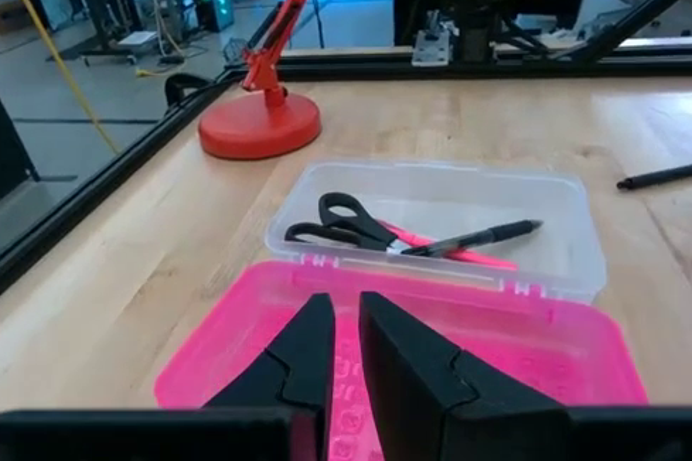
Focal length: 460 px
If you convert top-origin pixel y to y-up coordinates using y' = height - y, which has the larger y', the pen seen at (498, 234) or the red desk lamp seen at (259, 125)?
The red desk lamp
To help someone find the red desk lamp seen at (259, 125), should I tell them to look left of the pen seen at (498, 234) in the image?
Yes
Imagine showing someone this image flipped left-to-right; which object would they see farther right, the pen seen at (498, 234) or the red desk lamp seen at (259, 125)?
The red desk lamp
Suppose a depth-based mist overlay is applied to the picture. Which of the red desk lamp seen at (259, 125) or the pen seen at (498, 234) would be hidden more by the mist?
The red desk lamp
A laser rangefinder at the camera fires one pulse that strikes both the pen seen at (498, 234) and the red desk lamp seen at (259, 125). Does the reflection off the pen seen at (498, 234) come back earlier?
Yes
